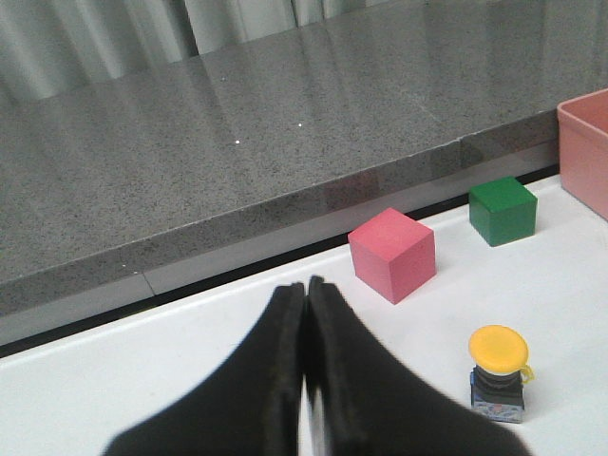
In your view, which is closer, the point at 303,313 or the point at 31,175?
the point at 303,313

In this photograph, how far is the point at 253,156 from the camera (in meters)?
0.58

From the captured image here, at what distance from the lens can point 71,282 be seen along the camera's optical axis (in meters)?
0.49

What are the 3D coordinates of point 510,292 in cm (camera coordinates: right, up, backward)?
(19.8, -8.2, -45.1)

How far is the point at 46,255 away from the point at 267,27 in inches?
28.25

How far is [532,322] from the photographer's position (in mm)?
420

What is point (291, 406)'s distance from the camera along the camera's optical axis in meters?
0.08

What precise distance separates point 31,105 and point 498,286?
941 millimetres

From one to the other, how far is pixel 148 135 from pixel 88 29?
1.332 feet

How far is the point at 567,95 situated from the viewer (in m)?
0.53

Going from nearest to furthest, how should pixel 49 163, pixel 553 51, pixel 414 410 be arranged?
pixel 414 410 < pixel 553 51 < pixel 49 163

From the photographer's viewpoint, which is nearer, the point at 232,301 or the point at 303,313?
the point at 303,313

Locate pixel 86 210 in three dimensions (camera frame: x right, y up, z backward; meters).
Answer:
(-0.257, -0.004, -0.553)

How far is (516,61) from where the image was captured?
0.64 metres

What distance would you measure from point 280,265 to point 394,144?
0.19 meters

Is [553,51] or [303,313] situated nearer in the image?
[303,313]

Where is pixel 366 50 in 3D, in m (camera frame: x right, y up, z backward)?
(0.106, 0.269, -0.806)

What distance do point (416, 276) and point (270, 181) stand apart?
18.7 centimetres

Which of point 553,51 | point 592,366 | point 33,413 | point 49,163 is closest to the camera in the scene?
point 592,366

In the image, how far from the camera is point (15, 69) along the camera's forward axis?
0.96 m

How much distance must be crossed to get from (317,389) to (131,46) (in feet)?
3.44

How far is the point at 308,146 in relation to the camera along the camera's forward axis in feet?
1.85

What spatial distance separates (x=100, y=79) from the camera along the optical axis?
1018 mm
